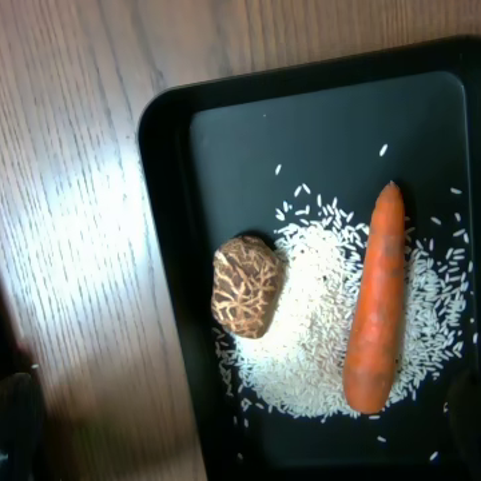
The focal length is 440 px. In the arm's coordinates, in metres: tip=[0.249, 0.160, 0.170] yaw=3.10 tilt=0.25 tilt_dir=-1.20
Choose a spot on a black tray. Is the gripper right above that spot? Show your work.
Black tray: at (422, 99)
Going straight down, the gripper lands at: (274, 233)
Offset right in the picture ≈ 0.080 m
Offset up in the picture ≈ 0.078 m
Picture right, in the arm's axes = (cos(yaw), sin(yaw)) = (cos(3.10), sin(3.10)) = (-0.999, 0.042)
Picture up, in the arm's axes = (-sin(yaw), cos(yaw)) = (-0.042, -0.999)
Move = offset right × picture right + offset up × picture up = 0.080 × (-0.999, 0.042) + 0.078 × (-0.042, -0.999) = (-0.083, -0.075) m
New position = tip + move = (0.249, 0.160) + (-0.083, -0.075) = (0.166, 0.085) m
Distance to move = √((-0.083)² + (-0.075)²) = 0.112 m
Lined up (within 0.02 m)? 0.112 ≥ 0.02, so no
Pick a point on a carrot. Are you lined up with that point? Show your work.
Carrot: at (378, 321)
Going straight down, the gripper lands at: (274, 233)
Offset right in the picture ≈ 0.061 m
Offset up in the picture ≈ -0.045 m
Picture right, in the arm's axes = (cos(yaw), sin(yaw)) = (cos(3.10), sin(3.10)) = (-0.999, 0.042)
Picture up, in the arm's axes = (-sin(yaw), cos(yaw)) = (-0.042, -0.999)
Move = offset right × picture right + offset up × picture up = 0.061 × (-0.999, 0.042) + (-0.045) × (-0.042, -0.999) = (-0.059, 0.048) m
New position = tip + move = (0.249, 0.160) + (-0.059, 0.048) = (0.190, 0.208) m
Distance to move = √((-0.059)² + 0.048²) = 0.076 m
Lined up (within 0.02 m)? 0.076 ≥ 0.02, so no
